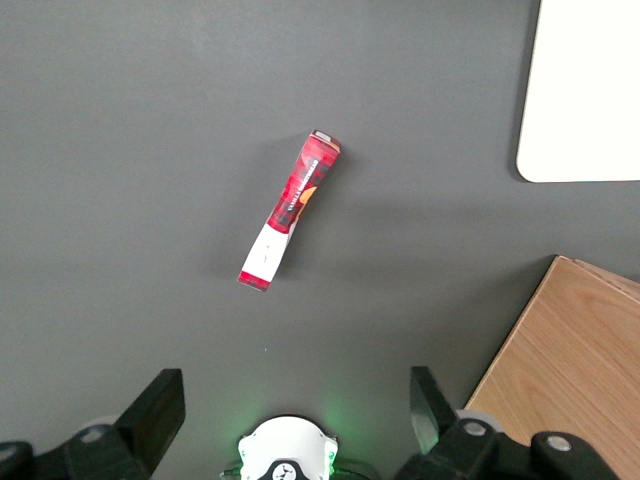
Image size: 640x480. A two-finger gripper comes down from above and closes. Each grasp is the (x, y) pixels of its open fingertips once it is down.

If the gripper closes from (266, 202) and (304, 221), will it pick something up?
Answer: Yes

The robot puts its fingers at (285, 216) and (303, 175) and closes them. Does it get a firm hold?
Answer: No

